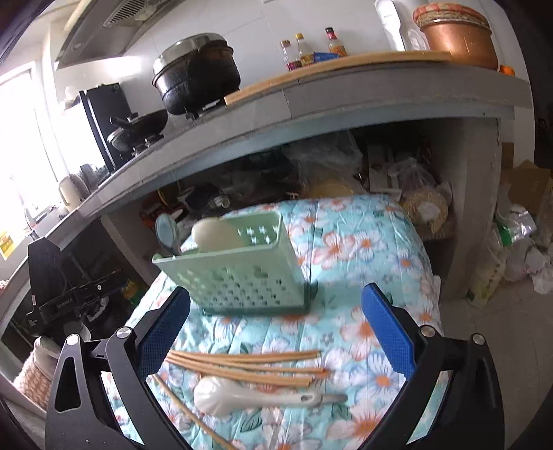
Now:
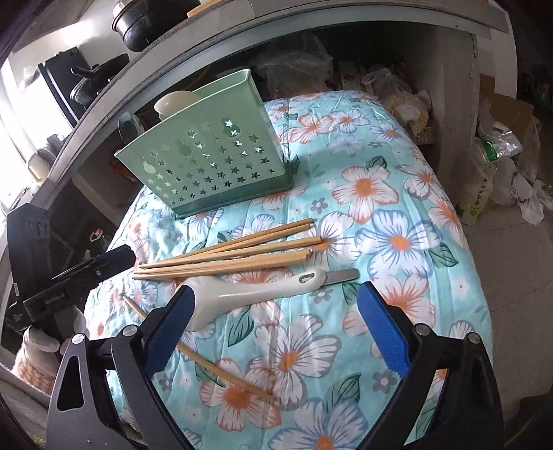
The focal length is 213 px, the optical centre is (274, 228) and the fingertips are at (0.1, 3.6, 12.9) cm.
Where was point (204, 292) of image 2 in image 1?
[224, 391]
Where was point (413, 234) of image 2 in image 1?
[395, 376]
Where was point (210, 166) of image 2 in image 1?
[239, 291]
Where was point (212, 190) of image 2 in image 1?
[239, 305]
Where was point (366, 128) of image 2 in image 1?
[383, 256]
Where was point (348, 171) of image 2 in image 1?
[357, 310]
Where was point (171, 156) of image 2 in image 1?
[205, 278]
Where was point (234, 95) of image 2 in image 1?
[267, 253]
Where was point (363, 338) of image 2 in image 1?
[339, 443]
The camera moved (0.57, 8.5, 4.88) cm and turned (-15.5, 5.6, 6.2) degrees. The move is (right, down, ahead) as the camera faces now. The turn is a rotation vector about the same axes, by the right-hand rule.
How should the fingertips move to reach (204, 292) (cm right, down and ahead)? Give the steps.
In image 1: (224, 391)
Lens distortion: too large to triangulate
Depth by eye ~ 18.8 cm
Right of the camera ~ -6.6 cm
Down from the camera ~ 6.0 cm
From the fingertips = (right, down, depth) - fingertips = (-6.6, 6.0, 18.8) - (0.1, 3.6, 12.9) = (-6.7, 2.4, 5.9) cm
If I closed now, would that point be between the fingertips? no
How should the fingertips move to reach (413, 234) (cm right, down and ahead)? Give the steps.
In image 1: (395, 376)
Lens distortion: too large to triangulate
Depth by eye ~ 15.1 cm
Right of the camera ~ 11.7 cm
Down from the camera ~ 0.5 cm
From the fingertips = (right, down, depth) - fingertips = (11.7, 0.5, 15.1) - (0.1, 3.6, 12.9) = (11.6, -3.1, 2.2) cm
If I closed now, would that point be between the fingertips? no
